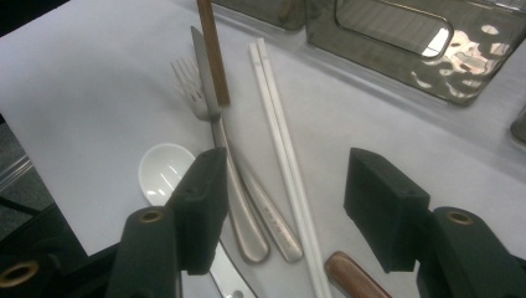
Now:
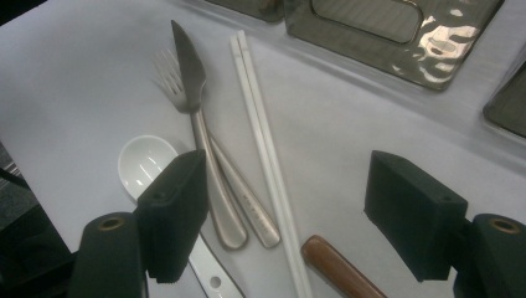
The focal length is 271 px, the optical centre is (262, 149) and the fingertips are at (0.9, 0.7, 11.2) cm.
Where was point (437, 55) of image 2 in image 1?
[464, 70]
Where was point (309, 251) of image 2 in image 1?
[332, 267]
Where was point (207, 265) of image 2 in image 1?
[230, 278]
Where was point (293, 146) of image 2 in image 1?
[314, 158]
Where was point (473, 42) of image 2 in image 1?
[504, 60]
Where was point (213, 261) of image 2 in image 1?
[236, 275]
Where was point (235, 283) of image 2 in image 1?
[256, 296]
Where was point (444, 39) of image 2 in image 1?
[474, 55]
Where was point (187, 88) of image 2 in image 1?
[207, 95]
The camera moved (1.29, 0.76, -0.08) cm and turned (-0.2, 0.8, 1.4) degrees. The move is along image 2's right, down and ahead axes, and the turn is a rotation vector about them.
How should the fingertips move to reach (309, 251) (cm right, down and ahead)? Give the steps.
Same point in image 1: (332, 267)
Lens distortion: small
Without the rotation = (332, 267) rotated by (0.2, -0.8, -1.4) degrees = (331, 264)
Shift in x = 331 − 309 = 22 px
Pixels from centre = 331 − 262 = 69 px
Depth = (focal length × move right − pixels from centre × move ahead) ÷ shift = (271 × 1.29 − 69 × (-0.08)) ÷ 22 = (349.59 − (-5.52)) ÷ 22 = 355.11 ÷ 22 = 16.1 cm
Right of the camera = (x − centre x) × depth ÷ focal length = (309 − 262) × 16.1 ÷ 271 = 2.8 cm
Down from the camera = (y − centre y) × depth ÷ focal length = (251 − 149) × 16.1 ÷ 271 = 6.1 cm
From the fingertips = (right, down, depth) − fingertips = (2.8, 6.1, 16.1) − (0.9, 0.7, 11.2) = (1.9, 5.4, 4.9) cm
Would closing now pinch that exact spot? no
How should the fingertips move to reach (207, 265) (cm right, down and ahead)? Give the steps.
Same point in image 1: (230, 278)
Lens distortion: small
Without the rotation = (230, 278) rotated by (0.2, -0.8, -1.4) degrees = (229, 278)
Shift in x = 229 − 207 = 22 px
Pixels from centre = 229 − 262 = -33 px
Depth = (focal length × move right − pixels from centre × move ahead) ÷ shift = (271 × 1.29 − (-33) × (-0.08)) ÷ 22 = (349.59 − 2.64) ÷ 22 = 346.95 ÷ 22 = 15.8 cm
Right of the camera = (x − centre x) × depth ÷ focal length = (207 − 262) × 15.8 ÷ 271 = -3.2 cm
Down from the camera = (y − centre y) × depth ÷ focal length = (265 − 149) × 15.8 ÷ 271 = 6.8 cm
From the fingertips = (right, down, depth) − fingertips = (-3.2, 6.8, 15.8) − (0.9, 0.7, 11.2) = (-4.1, 6.1, 4.6) cm
Would closing now pinch that exact spot? no
